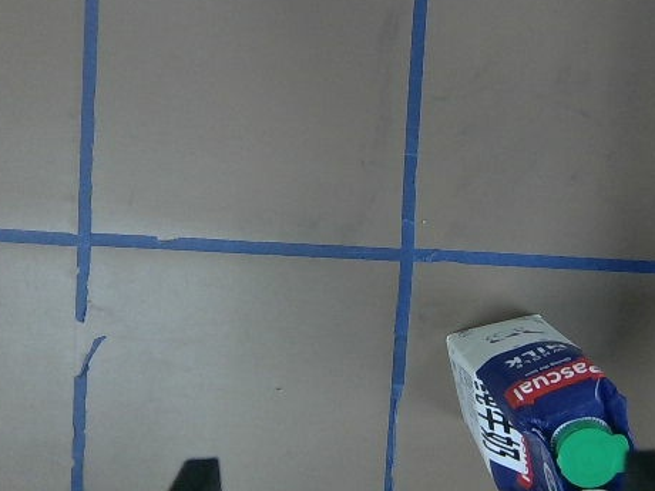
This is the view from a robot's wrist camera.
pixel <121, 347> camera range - 522 millimetres
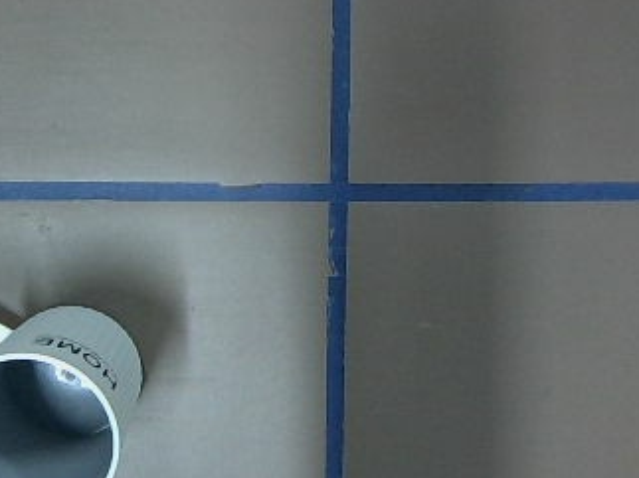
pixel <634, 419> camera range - 527 millimetres
